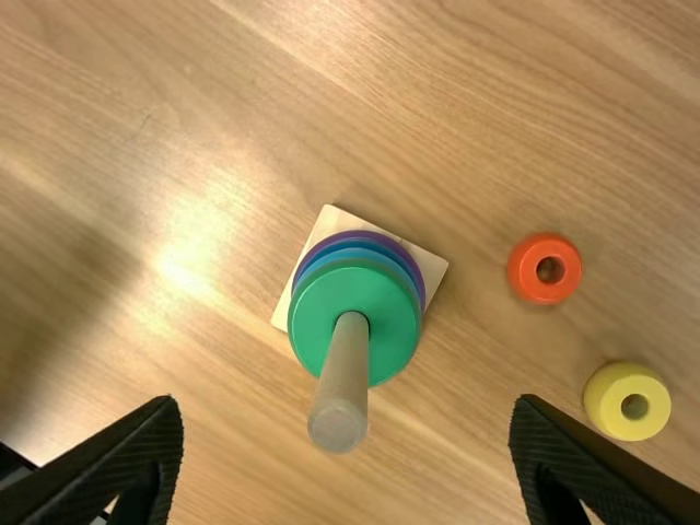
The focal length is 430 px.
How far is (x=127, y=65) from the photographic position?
27.2 cm

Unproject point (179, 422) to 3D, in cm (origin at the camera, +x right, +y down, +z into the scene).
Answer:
(-3.7, 3.6, 9.7)

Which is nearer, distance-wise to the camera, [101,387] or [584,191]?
[584,191]

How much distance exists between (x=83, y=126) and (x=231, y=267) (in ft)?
0.443

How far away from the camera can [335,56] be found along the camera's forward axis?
0.265 m

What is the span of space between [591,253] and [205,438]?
11.35 inches

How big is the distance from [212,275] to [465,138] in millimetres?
186

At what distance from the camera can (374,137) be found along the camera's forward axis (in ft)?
0.882

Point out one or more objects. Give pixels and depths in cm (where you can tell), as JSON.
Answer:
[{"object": "dark green ring", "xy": [318, 317]}, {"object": "purple ring", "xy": [415, 264]}, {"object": "orange ring", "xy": [544, 270]}, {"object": "yellow ring", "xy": [626, 401]}, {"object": "peg", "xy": [347, 377], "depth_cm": 11.2}]

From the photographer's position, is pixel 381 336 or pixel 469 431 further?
pixel 469 431

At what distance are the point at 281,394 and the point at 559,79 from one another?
27.0 centimetres

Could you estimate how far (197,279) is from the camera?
285mm

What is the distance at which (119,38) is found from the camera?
0.887ft

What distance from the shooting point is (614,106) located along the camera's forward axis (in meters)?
0.259

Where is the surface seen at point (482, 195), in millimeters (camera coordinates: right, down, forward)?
(89, -44, 269)

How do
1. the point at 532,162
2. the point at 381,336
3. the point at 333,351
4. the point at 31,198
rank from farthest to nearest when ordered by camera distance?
the point at 31,198 → the point at 532,162 → the point at 381,336 → the point at 333,351

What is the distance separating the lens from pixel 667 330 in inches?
10.72

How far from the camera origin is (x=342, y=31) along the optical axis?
263 mm
